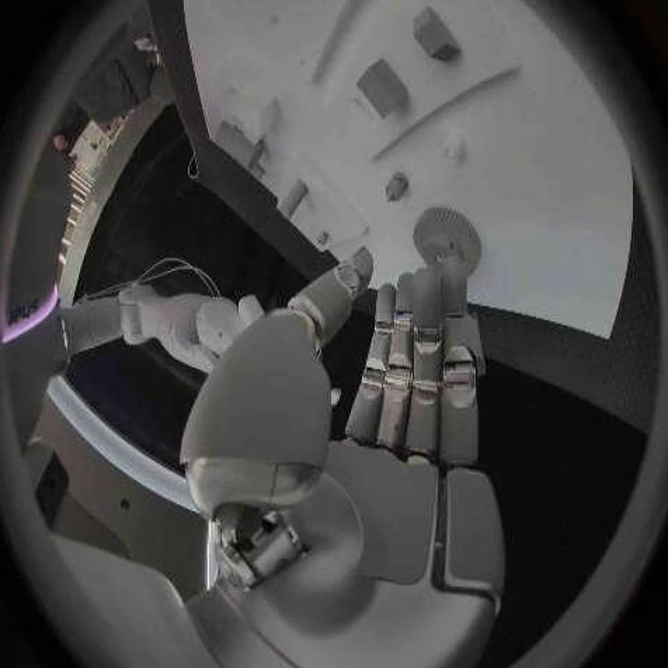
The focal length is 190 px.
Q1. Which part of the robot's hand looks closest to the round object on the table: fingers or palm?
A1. Fingers

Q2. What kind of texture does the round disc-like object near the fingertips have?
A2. Ridged

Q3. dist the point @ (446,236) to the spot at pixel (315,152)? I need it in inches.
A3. 5.4 inches

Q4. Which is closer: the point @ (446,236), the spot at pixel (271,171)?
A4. The point @ (446,236)

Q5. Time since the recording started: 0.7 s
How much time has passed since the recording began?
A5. The recording began 0.7 seconds ago.

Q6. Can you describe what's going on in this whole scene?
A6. A grey robotic hand with jointed fingers reaches toward a pale tabletop scattered with small objects, including blocks and a round ridged piece. Another robotic hand is visible on the left, and the floor or area below the table is dark. The view is circular and distorted, as if through a fisheye lens.

